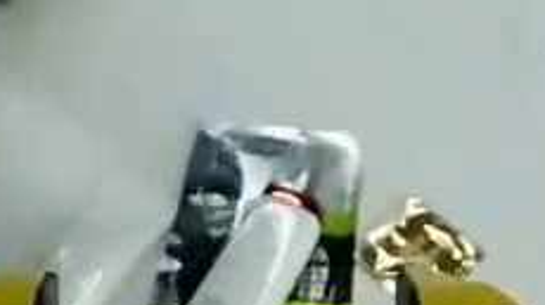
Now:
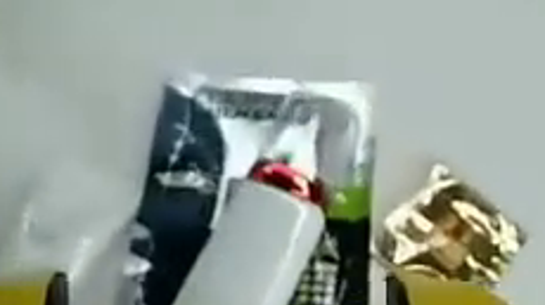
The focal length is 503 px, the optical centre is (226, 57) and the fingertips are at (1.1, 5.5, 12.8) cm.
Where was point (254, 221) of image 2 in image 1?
[265, 232]
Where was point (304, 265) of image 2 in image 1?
[302, 267]
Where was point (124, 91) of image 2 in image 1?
[158, 128]
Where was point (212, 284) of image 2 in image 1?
[227, 280]
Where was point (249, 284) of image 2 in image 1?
[259, 281]
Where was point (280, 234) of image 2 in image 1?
[285, 242]
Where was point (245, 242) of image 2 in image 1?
[256, 248]
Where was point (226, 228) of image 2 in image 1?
[241, 237]
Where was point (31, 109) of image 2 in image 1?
[79, 142]
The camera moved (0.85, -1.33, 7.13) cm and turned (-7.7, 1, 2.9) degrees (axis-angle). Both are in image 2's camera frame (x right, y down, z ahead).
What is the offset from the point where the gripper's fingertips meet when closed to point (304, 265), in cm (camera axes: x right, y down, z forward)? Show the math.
Match in image 1: (302, 267)
Lens distortion: noticeable, but triangulation still works here
Without the rotation = (302, 267) rotated by (7.7, -1, -2.9) degrees = (298, 187)
Shift in y = 187 − 265 = -78 px
Pixels from centre = 187 − 57 = 130 px
Depth = (focal length × move down − pixels from centre × move ahead) / shift = (503 × (-1.33) − 130 × 7.13) / (-78) = (-668.99 − 926.9) / (-78) = -1595.89 / (-78) = 20.5 cm
Right of the camera ≈ 3.4 cm
Down from the camera ≈ 9.2 cm
From the fingertips = (right, down, depth) − fingertips = (3.4, 9.2, 20.5) − (1.1, 5.5, 12.8) = (2.3, 3.7, 7.7) cm
Between the fingers? no
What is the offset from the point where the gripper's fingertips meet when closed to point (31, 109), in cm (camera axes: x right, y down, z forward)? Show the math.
Match in image 1: (79, 142)
Lens distortion: too large to triangulate
Depth ≈ 29.5 cm
Right of the camera ≈ -12.1 cm
Down from the camera ≈ 3.3 cm
From the fingertips = (right, down, depth) − fingertips = (-12.1, 3.3, 29.5) − (1.1, 5.5, 12.8) = (-13.2, -2.2, 16.7) cm
Between the fingers? no
